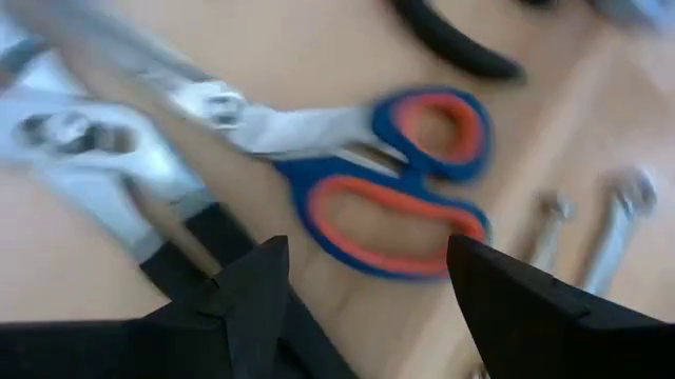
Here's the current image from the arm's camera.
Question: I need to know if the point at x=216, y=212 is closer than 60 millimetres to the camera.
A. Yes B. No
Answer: B. No

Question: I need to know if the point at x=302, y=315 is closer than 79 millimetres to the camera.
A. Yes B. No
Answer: B. No

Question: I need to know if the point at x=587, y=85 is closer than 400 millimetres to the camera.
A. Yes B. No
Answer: A. Yes

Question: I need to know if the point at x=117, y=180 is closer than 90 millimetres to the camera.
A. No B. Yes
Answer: A. No

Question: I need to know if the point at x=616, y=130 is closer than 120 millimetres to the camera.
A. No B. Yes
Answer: A. No

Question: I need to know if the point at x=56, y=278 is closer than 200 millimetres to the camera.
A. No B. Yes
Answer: B. Yes

